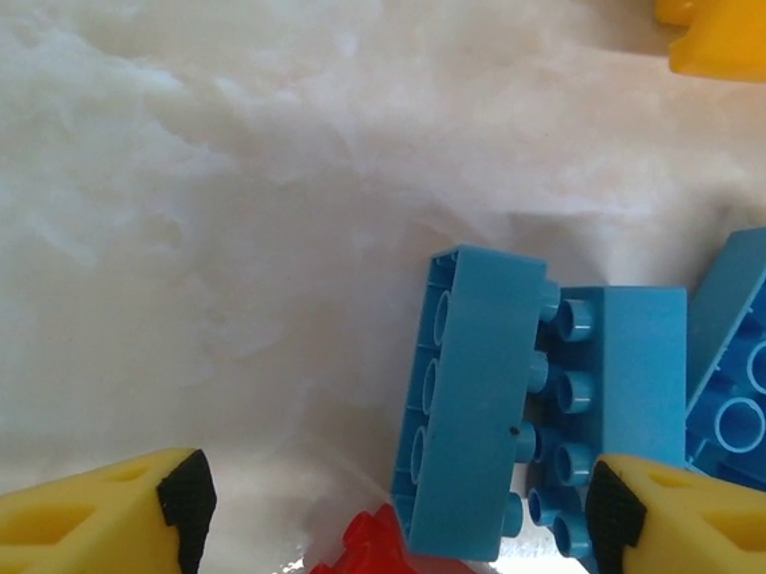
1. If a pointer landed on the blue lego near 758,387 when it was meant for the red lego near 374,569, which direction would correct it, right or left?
left
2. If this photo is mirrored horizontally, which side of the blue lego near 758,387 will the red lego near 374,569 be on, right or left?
right
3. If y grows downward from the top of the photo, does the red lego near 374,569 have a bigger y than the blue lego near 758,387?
yes
